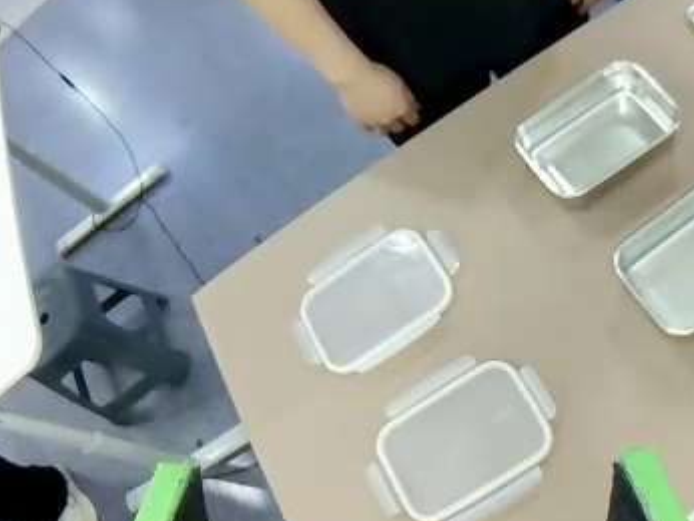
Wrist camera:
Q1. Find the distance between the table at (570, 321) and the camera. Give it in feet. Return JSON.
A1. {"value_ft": 2.6}

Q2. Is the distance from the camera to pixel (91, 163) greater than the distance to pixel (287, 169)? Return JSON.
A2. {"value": true}

